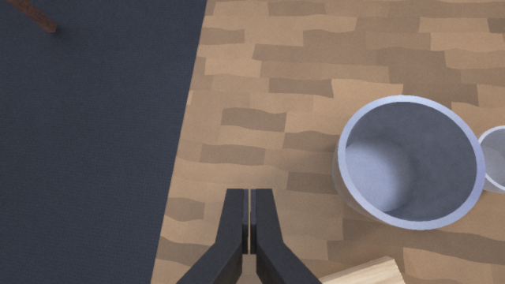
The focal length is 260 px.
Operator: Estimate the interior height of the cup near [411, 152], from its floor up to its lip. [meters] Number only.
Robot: 0.059
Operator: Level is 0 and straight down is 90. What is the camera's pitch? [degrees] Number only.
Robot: 73
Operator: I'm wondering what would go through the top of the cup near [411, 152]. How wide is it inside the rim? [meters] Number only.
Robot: 0.070
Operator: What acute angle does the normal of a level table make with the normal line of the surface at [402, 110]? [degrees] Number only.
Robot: 87
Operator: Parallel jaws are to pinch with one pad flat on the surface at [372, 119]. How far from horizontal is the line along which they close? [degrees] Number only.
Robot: 5
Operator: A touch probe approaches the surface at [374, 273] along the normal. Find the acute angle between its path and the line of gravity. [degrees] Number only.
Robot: 0
